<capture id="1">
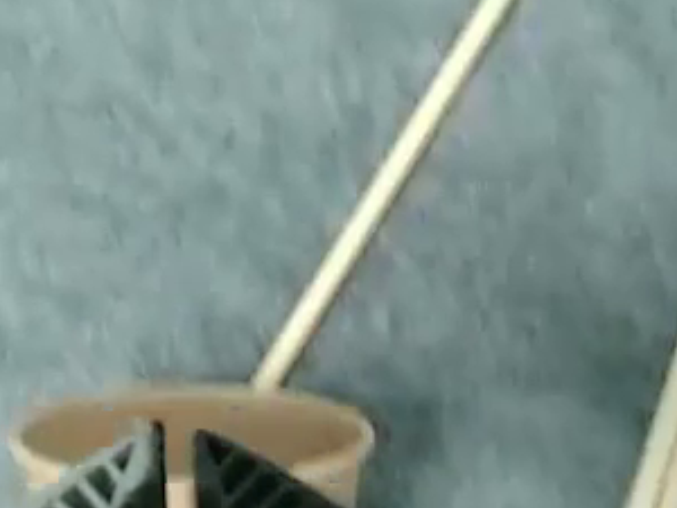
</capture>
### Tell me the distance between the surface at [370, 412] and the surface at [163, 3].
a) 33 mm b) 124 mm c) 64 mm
b)

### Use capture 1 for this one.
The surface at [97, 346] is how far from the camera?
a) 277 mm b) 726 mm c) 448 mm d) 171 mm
a)

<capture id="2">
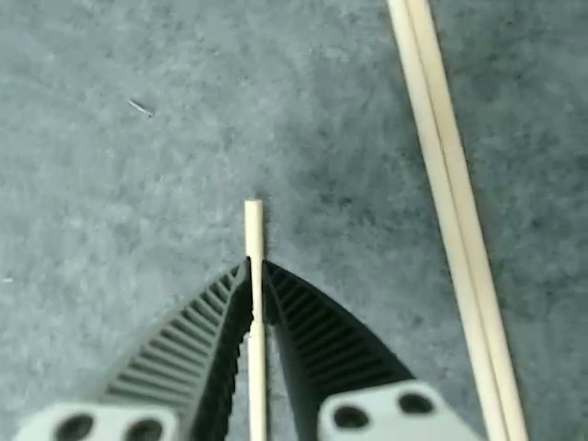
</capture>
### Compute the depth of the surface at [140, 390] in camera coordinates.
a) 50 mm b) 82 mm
b)

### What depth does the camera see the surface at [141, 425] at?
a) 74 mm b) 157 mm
a)

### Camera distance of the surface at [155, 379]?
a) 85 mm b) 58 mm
a)

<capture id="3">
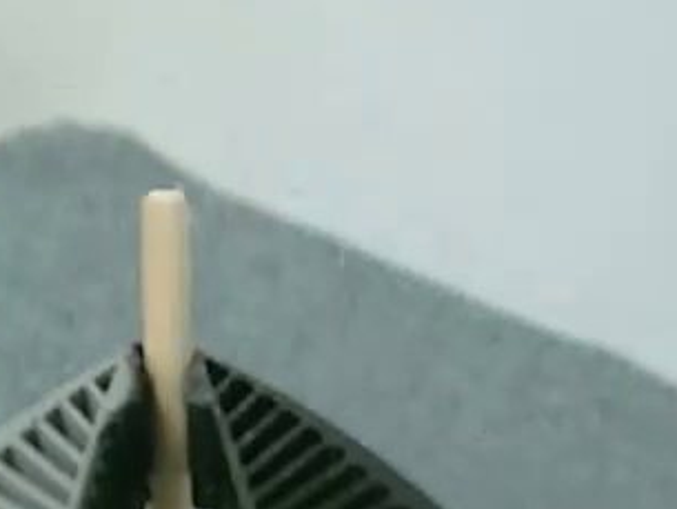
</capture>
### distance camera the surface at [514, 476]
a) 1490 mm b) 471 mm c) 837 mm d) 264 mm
b)

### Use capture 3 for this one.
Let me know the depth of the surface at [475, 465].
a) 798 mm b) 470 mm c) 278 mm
b)

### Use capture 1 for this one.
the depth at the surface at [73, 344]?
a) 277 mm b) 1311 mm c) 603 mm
a)

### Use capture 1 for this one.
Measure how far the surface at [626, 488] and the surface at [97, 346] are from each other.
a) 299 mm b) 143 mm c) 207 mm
b)

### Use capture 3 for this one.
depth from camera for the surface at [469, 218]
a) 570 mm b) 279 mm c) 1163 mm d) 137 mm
a)

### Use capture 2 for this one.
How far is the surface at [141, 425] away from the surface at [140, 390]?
9 mm

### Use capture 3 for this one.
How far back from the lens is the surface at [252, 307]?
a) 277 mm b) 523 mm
b)

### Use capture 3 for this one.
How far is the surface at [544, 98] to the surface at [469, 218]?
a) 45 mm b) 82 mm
b)

